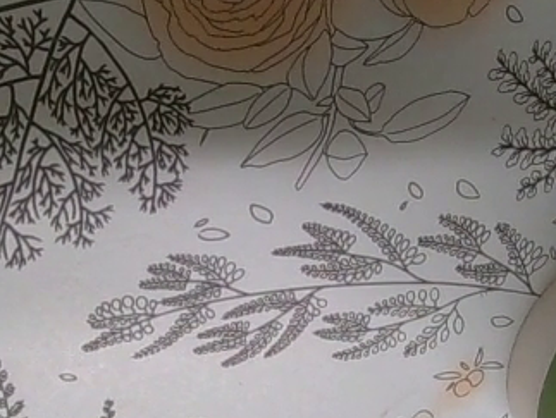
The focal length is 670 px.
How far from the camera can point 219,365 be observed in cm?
13.9

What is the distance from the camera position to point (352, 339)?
0.150 metres

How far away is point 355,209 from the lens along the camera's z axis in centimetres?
14.0

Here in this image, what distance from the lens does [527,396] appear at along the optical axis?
0.541ft

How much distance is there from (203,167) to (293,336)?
4.3 centimetres

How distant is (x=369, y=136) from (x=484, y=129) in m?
0.028

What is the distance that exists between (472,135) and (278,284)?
0.172 feet

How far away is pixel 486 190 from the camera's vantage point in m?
0.152

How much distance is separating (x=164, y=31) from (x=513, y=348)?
0.377ft

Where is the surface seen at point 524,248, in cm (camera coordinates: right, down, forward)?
(5.8, 0.9, 16.1)

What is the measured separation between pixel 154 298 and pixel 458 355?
78mm

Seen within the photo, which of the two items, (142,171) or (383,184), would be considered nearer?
(142,171)

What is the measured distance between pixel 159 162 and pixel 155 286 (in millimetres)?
24

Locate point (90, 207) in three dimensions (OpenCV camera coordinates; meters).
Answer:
(-0.034, 0.000, 0.119)

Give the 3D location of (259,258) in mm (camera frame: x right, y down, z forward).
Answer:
(-4, 10, 135)

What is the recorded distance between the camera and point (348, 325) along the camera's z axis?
0.486 ft

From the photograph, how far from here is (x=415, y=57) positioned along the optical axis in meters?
0.136

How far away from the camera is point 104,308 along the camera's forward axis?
0.412ft

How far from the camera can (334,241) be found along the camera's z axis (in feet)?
0.461

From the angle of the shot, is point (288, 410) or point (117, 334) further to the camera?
point (288, 410)
